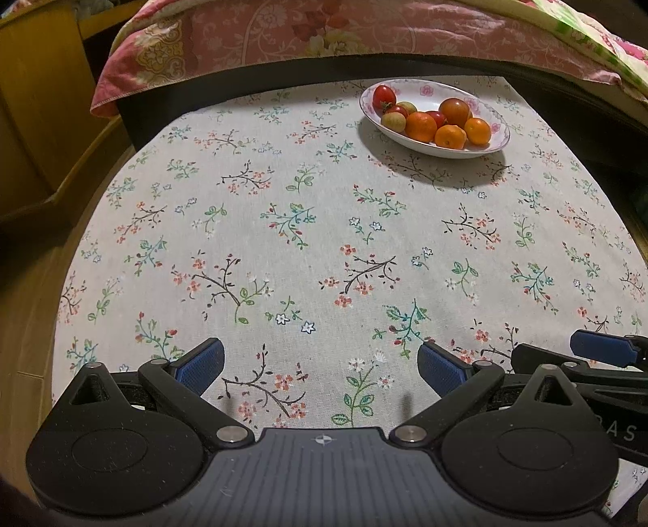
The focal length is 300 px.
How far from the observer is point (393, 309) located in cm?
20.5

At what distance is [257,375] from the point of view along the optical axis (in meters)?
0.182

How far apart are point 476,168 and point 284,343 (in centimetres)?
26.9

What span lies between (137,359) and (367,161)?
0.901ft

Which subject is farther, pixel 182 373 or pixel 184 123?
pixel 184 123

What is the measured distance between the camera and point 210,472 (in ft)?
0.152

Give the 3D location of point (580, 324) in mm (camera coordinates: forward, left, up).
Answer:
(186, -221, -44)

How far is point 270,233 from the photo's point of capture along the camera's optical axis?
0.243 meters

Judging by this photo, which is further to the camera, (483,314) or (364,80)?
(364,80)

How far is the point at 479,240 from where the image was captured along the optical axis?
23.6 cm

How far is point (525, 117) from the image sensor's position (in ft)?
1.180

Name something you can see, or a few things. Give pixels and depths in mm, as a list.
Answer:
- flowered tablecloth (324, 243): 238 mm
- white floral bowl (498, 122): 294 mm

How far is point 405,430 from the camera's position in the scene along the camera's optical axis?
5.8 centimetres

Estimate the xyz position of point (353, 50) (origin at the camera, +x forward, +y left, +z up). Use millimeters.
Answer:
(341, -44, 317)

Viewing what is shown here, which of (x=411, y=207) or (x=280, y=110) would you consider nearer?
(x=411, y=207)

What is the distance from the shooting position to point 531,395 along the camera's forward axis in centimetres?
6.4

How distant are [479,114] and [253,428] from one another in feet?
1.387

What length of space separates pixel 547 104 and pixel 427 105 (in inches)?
12.74
